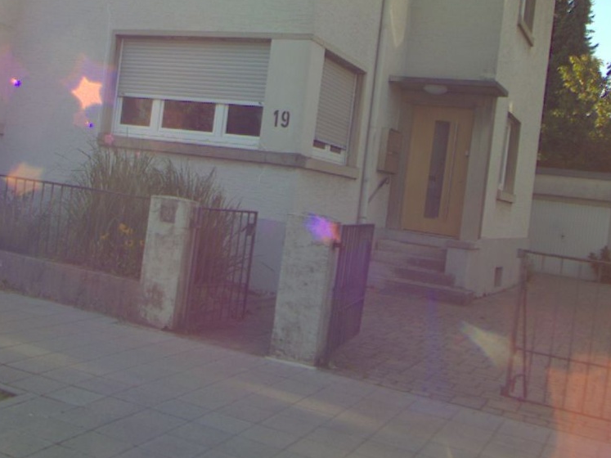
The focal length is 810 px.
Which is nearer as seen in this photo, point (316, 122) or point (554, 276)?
point (316, 122)

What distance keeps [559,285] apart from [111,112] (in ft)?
42.7

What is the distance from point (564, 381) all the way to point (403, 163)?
6513mm

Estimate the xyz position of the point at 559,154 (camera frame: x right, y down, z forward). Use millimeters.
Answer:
(10996, -3258, 37954)

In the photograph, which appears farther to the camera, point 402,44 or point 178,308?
point 402,44

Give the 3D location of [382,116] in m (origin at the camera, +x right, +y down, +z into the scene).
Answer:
(1.19, -1.74, 13.22)

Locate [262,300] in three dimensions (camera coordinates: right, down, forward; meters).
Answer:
(-0.51, 0.79, 9.49)

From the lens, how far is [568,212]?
2390 centimetres

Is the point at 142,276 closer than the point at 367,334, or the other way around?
the point at 142,276

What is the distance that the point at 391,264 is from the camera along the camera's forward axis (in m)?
13.3

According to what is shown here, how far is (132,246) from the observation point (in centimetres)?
773

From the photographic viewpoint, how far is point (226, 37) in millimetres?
10445

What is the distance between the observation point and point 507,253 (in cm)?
1651

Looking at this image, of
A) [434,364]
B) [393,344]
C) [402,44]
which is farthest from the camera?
[402,44]

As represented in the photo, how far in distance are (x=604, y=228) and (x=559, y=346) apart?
14.3 metres

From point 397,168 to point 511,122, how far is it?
3.32 metres

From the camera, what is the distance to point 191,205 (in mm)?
7346

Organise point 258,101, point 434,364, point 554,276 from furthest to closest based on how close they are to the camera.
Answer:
point 554,276
point 258,101
point 434,364

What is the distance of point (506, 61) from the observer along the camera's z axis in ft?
46.5

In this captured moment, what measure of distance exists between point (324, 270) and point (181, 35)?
514 centimetres

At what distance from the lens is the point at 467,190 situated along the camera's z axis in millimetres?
13699

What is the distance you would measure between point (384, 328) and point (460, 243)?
3.60m

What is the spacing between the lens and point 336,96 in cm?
1155
